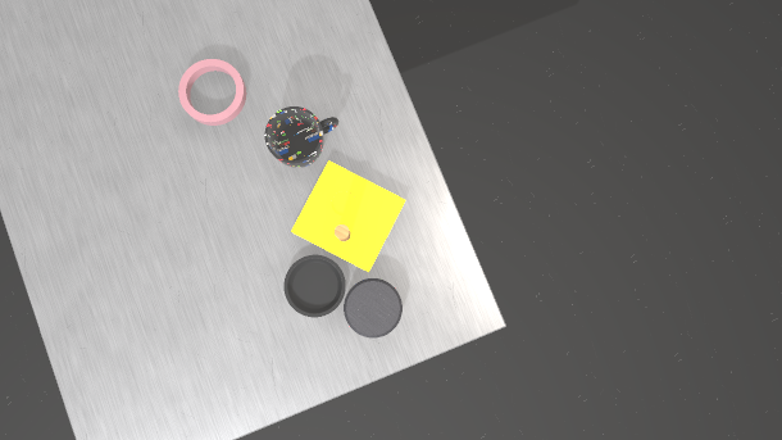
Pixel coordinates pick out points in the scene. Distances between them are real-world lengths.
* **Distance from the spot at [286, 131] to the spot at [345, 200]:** 14.1 cm
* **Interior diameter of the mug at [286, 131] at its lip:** 7.5 cm
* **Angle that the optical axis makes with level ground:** 85 deg
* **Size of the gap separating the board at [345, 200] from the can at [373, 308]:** 0.9 cm
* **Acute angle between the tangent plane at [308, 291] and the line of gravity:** 90 deg
